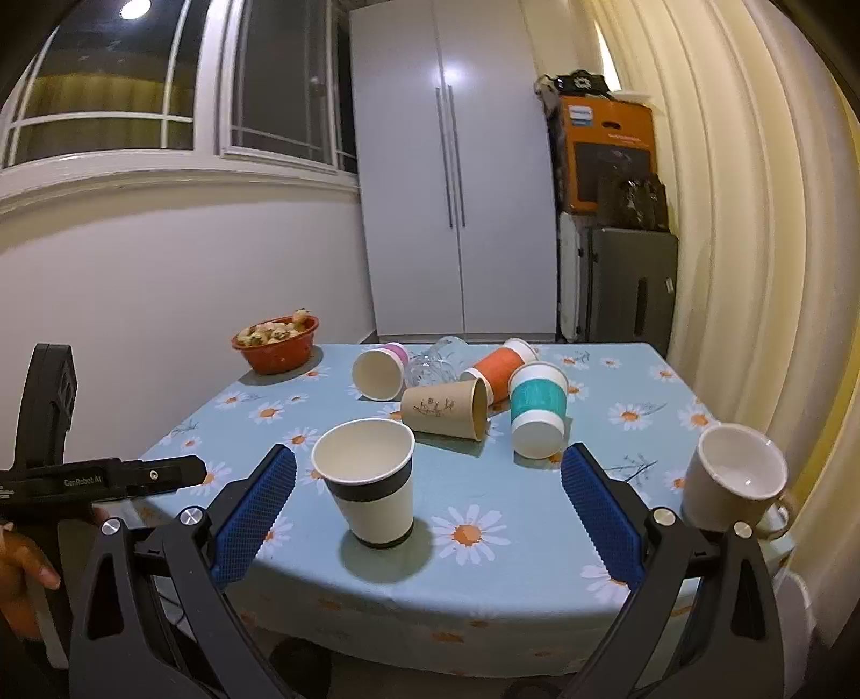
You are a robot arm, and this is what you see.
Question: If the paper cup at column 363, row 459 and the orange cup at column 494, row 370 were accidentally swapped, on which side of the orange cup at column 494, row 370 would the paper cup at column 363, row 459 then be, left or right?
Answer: Right

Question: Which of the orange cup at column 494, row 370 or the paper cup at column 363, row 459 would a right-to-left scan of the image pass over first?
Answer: The orange cup

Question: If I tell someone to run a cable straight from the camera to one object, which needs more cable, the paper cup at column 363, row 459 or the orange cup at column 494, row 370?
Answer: The orange cup

